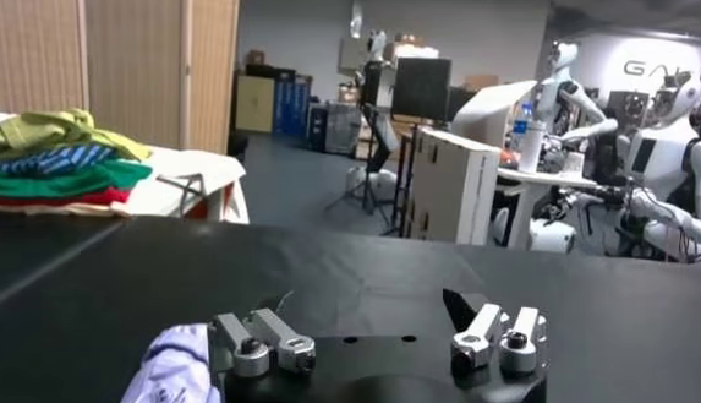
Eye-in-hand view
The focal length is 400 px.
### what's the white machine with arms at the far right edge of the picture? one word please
robot

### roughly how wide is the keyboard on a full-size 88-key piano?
it's about 1.2 metres wide.

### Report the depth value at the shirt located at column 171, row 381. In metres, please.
0.261

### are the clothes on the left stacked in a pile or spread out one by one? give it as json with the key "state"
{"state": "stacked in a pile"}

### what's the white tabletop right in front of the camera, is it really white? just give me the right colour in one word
black

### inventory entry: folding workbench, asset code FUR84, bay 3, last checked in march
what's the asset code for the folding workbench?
it's FUR84

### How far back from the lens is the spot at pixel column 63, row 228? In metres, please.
0.566

